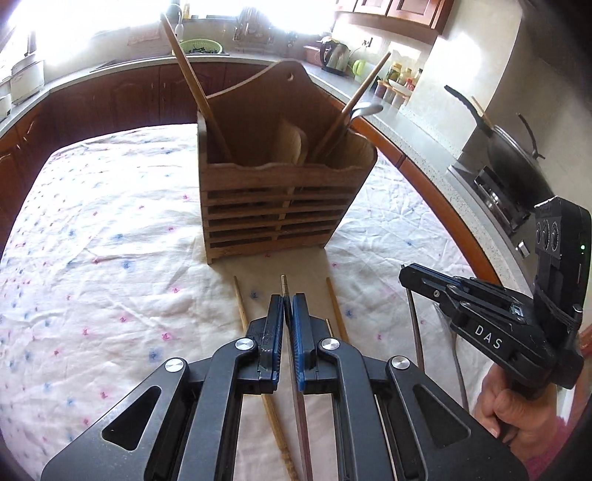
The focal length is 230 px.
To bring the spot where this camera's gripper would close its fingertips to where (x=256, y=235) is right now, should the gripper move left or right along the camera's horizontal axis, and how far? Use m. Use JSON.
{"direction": "left", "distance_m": 0.026}

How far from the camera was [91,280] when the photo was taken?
17.0cm

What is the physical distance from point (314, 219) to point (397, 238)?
173 mm

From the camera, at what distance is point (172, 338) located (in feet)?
0.551

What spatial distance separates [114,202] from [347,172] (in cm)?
28.1

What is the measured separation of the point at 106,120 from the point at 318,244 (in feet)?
4.442

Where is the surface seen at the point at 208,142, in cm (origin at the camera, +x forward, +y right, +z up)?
(15.5, -5.8, 7.6)

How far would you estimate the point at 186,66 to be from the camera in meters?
0.115

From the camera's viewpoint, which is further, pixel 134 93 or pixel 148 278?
pixel 134 93

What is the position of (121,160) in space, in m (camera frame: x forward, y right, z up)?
(0.287, -0.268, 0.136)

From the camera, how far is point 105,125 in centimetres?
85.5

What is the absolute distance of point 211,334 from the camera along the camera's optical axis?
7.10 inches

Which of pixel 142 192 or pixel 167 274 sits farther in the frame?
pixel 142 192

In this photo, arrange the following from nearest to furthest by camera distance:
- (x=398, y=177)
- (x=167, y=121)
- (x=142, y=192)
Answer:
(x=142, y=192) < (x=398, y=177) < (x=167, y=121)

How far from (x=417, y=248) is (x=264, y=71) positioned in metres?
0.320

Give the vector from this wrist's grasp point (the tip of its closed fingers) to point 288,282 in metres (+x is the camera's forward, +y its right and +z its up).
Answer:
(0.102, 0.004, -0.006)

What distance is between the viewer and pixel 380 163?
466 millimetres

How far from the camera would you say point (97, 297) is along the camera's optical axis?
16.3 cm

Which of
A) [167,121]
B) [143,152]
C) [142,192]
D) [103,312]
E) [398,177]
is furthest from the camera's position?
[167,121]

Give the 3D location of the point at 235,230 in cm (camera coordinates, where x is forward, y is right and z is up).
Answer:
(20.1, -4.4, 1.1)

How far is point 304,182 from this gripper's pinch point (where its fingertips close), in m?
0.096

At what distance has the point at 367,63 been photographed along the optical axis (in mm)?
885

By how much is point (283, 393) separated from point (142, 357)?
0.408ft

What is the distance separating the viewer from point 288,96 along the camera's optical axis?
0.169 m

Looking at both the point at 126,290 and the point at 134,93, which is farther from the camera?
the point at 134,93

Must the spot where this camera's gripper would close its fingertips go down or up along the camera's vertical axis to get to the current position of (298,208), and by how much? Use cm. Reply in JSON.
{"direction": "up", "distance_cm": 6.5}

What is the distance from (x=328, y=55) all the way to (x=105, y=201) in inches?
56.11
